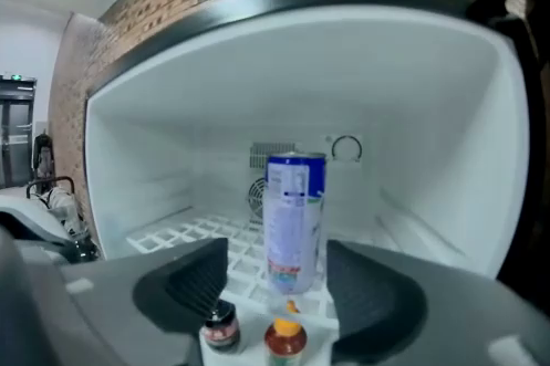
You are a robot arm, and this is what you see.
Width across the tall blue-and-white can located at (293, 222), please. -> 4.8 cm
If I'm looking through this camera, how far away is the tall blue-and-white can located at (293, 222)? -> 12.1 cm
